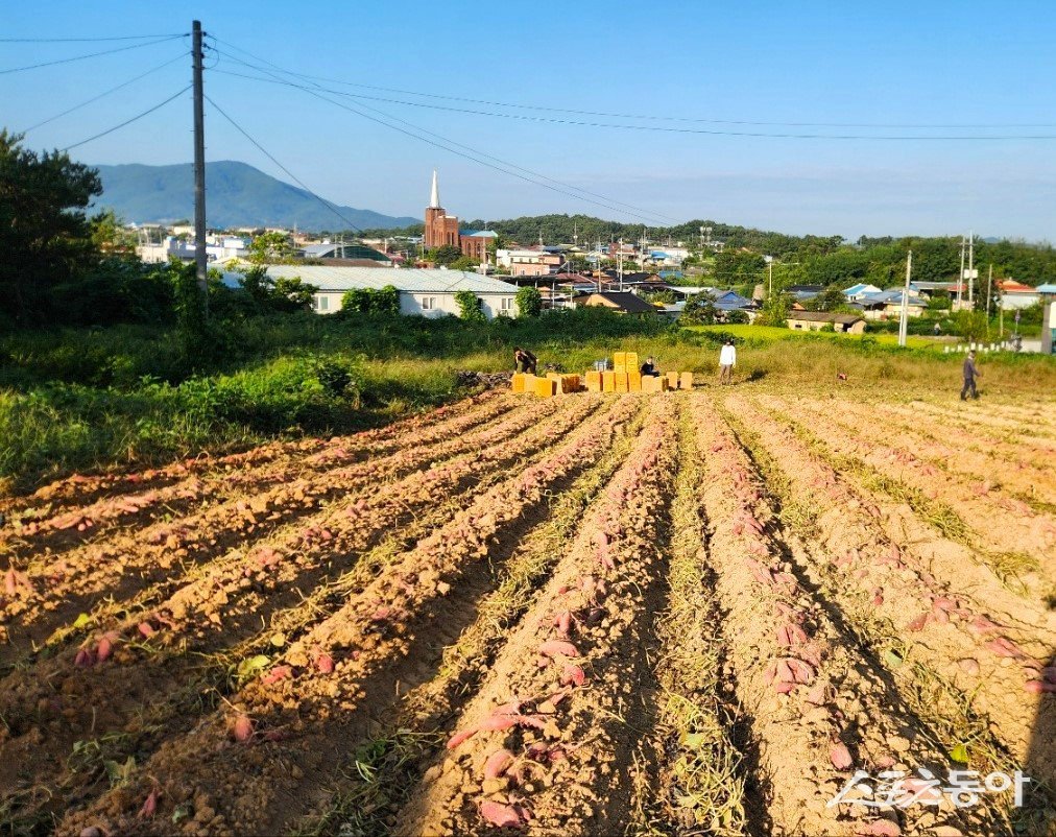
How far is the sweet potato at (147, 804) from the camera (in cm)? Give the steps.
Endpoints: (156, 790), (142, 818)
Real size ≈ 12.5 cm
Apparent size = √((156 − 142)² + (818 − 790)²) = 31 px
Focal length ≈ 830 px
Distance from the camera = focal length × real size / apparent size = 830 × 12.5 / 31 = 334.7 cm
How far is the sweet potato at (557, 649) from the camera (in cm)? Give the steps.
Endpoints: (539, 649), (579, 651)
Real size ≈ 23.8 cm
Apparent size = √((579 − 539)² + (651 − 649)²) = 40 px
Distance from the camera = focal length × real size / apparent size = 830 × 23.8 / 40 = 493.9 cm
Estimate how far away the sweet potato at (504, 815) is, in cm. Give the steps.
Endpoints: (479, 810), (524, 819)
Real size ≈ 19.1 cm
Apparent size = √((524 − 479)² + (819 − 810)²) = 46 px
Distance from the camera = focal length × real size / apparent size = 830 × 19.1 / 46 = 344.6 cm
